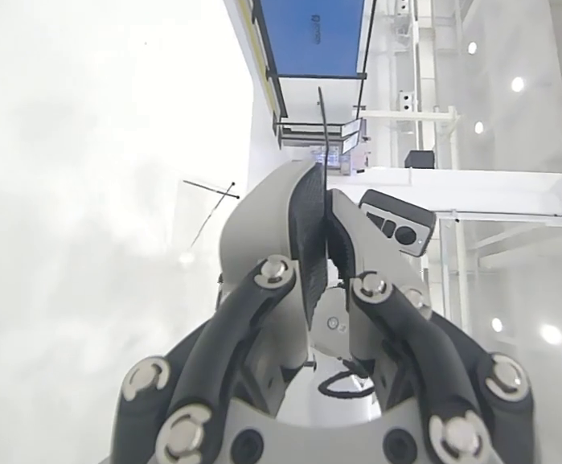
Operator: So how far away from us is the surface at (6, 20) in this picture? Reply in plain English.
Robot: I'd estimate 19.9 centimetres.
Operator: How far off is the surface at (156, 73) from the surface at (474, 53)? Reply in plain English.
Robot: About 487.1 centimetres, straight-line.
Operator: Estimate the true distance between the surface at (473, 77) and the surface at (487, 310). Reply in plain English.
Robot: approx 278.9 centimetres
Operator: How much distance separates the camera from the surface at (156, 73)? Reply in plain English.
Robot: The depth is 37.4 centimetres.
